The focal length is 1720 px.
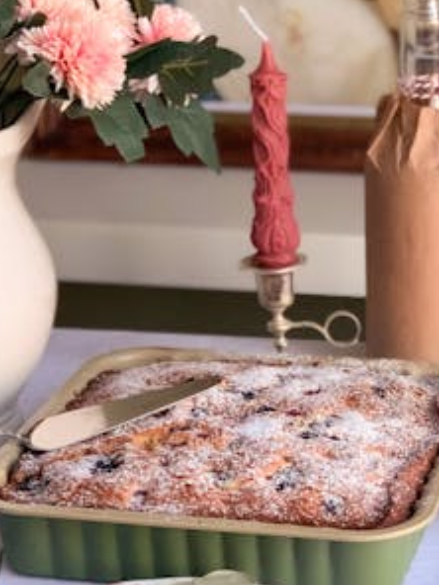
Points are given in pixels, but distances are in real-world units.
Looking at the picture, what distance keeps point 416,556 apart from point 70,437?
0.74 ft

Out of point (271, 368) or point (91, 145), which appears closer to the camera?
point (271, 368)

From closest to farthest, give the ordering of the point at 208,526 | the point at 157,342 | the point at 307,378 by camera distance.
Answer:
the point at 208,526 < the point at 307,378 < the point at 157,342

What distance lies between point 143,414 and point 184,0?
1242mm

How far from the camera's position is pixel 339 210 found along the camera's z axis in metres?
2.10

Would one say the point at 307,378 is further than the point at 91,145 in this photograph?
No

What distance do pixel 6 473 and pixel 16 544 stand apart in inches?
2.0

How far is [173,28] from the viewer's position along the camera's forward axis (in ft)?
4.01

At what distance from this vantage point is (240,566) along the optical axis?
0.99 meters

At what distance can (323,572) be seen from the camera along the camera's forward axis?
979 millimetres

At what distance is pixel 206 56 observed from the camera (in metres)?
1.22

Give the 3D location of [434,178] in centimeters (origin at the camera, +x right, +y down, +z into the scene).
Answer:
(16, -8, 128)

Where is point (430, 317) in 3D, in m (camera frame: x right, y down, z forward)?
(0.16, 0.02, 1.31)

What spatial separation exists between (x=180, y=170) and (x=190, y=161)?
2 cm

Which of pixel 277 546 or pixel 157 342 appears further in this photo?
pixel 157 342

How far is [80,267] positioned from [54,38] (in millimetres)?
967

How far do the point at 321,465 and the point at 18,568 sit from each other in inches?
7.4

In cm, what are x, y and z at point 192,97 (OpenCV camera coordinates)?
(-2, -14, 124)

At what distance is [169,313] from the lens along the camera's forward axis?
2.35 m

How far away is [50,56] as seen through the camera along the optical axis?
1.14m

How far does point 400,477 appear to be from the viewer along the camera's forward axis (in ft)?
3.37

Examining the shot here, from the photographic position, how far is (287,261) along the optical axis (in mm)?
1353

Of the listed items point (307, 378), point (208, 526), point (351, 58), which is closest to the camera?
point (208, 526)
